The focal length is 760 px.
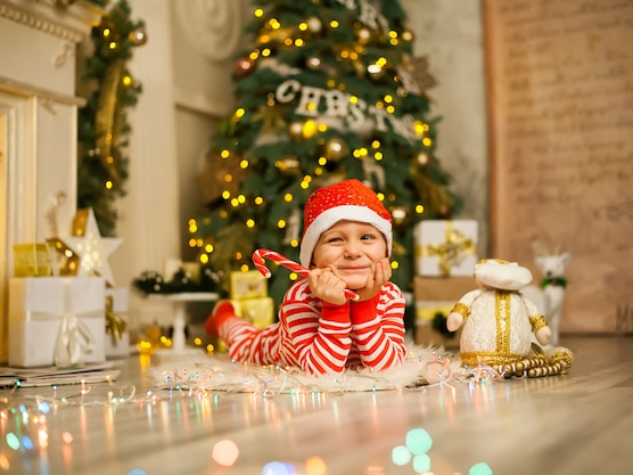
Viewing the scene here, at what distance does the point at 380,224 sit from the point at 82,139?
1.94 metres

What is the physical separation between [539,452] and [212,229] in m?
2.83

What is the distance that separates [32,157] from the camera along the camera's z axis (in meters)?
3.08

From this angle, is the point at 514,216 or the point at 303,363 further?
the point at 514,216

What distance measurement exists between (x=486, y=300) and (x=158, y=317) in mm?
2080

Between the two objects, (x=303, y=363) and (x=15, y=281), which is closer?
(x=303, y=363)

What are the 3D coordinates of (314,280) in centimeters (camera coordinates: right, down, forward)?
(0, 11, 186)

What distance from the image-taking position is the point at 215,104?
4445mm

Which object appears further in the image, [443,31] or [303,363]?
[443,31]

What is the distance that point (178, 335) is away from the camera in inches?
137

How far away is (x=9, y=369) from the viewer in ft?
8.48

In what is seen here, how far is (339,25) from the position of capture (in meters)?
3.84

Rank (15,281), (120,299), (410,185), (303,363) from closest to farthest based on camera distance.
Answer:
(303,363)
(15,281)
(120,299)
(410,185)

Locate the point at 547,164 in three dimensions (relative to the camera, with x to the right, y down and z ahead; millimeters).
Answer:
(1310, -414, 4305)

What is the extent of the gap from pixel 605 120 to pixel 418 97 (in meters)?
1.04

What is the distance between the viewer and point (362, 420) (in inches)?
55.4

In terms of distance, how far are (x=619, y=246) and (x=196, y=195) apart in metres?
2.33

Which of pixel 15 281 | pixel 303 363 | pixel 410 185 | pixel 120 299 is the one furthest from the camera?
pixel 410 185

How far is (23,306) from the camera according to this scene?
2.67 m

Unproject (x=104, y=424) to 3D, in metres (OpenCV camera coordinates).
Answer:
(-0.41, 0.36, 1.47)

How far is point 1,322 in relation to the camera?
9.61ft

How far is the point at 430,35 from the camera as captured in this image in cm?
471

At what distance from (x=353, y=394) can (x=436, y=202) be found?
2.32 metres
